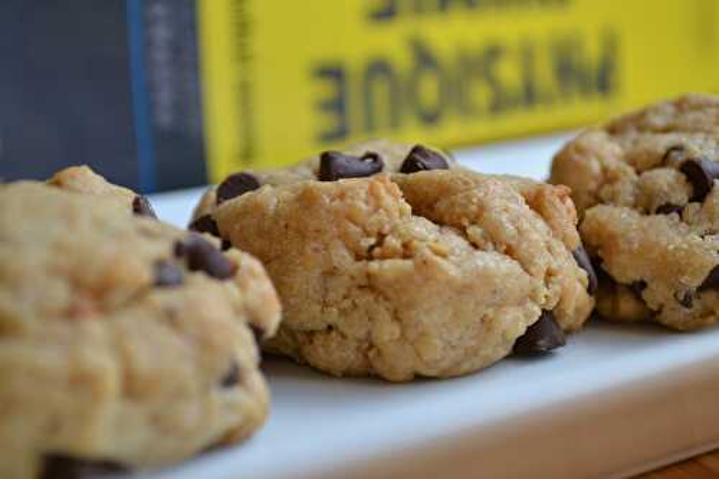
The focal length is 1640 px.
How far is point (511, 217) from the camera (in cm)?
24.2
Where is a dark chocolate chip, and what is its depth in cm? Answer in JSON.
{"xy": [76, 468], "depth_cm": 19.7}
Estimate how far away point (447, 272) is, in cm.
23.0
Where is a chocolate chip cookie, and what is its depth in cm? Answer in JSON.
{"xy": [407, 259], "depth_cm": 23.3}
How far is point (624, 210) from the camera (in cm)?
26.1
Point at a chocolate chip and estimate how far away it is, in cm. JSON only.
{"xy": [348, 166], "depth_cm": 25.2}
